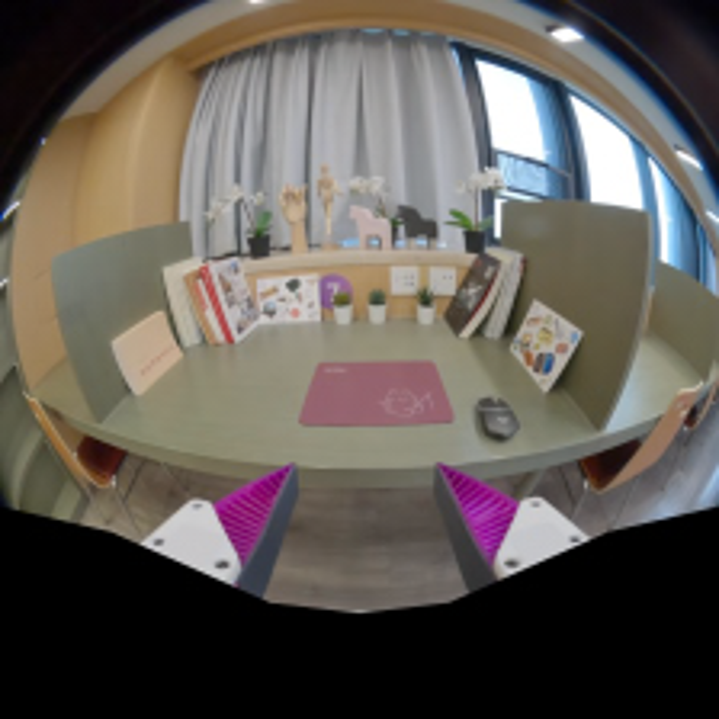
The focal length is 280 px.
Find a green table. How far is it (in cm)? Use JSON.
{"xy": [194, 412], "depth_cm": 48.3}
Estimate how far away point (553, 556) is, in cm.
5.1
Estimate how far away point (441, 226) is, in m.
1.072
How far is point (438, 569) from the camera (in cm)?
76.9
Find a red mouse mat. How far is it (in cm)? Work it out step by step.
Pixel: (380, 393)
Endpoints: (309, 393), (444, 393)
Apparent size = 444 − 309 = 135 px
True size ≈ 25.7 cm
Depth = focal length × true size ÷ apparent size = 280 × 25.7 ÷ 135 = 53.3 cm
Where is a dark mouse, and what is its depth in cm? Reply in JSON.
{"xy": [495, 418], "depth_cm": 39.8}
